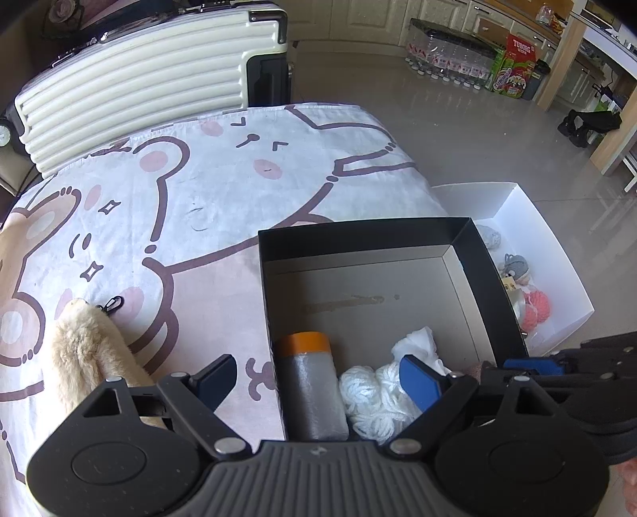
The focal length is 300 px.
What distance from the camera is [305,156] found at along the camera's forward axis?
1.226 ft

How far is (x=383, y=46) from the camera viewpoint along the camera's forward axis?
3.315 feet

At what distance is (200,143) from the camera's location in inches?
14.75

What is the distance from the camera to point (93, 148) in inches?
14.22

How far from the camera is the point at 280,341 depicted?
0.22 meters

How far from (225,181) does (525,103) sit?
1749mm

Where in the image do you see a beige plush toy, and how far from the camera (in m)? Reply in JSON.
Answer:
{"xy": [85, 354], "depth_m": 0.170}

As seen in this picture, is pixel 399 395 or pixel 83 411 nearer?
pixel 83 411

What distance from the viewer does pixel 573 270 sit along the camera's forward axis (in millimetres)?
409

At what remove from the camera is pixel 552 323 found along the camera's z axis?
1.537 ft

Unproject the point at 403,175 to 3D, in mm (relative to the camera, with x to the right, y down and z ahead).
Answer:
(117, -159, 374)

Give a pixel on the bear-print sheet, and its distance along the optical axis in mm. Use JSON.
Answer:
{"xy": [223, 191], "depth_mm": 335}

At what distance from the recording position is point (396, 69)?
0.99m

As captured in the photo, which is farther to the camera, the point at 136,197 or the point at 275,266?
the point at 136,197

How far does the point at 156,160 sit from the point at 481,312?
46.0 centimetres

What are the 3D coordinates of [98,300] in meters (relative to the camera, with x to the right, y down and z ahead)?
(-0.237, 0.009, 0.259)

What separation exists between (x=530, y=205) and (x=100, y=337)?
27.79 inches

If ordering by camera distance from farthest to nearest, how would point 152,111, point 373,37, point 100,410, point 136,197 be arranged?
1. point 373,37
2. point 152,111
3. point 136,197
4. point 100,410

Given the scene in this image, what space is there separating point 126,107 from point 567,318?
2.870 ft
